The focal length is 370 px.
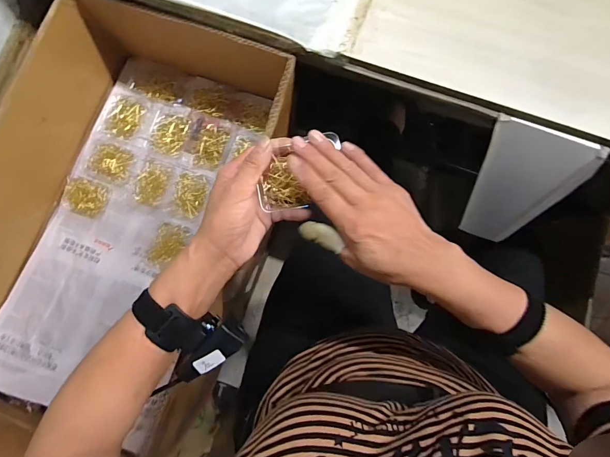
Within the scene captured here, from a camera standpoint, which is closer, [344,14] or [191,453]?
[344,14]

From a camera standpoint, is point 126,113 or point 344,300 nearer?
point 126,113

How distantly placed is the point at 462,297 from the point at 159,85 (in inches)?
21.33

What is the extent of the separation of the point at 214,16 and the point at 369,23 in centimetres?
18.6

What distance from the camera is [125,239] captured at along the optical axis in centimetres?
56.8

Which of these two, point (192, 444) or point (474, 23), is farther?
point (192, 444)

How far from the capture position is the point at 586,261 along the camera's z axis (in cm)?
72.2

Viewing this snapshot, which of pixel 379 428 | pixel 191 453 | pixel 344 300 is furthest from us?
pixel 191 453

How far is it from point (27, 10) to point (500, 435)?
78.9 centimetres

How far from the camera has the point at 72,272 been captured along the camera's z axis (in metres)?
0.56

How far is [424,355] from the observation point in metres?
0.48

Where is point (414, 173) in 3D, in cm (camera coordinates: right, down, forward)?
(34.3, -18.0, 118.0)

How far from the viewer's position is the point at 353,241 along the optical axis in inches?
12.46

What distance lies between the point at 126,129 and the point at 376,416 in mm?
538

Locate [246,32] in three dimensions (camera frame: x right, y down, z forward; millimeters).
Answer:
(-72, -241, 431)

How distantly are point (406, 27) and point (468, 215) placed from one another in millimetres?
252

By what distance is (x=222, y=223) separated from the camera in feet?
1.04

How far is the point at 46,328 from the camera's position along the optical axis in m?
0.54

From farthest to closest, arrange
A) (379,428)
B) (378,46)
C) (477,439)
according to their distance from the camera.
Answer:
(378,46), (379,428), (477,439)

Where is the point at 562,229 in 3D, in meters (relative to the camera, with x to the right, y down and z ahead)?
(0.491, -0.003, 0.740)

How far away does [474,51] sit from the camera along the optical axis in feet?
1.42

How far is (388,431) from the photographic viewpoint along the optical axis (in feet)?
1.01

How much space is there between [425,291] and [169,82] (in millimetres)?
514
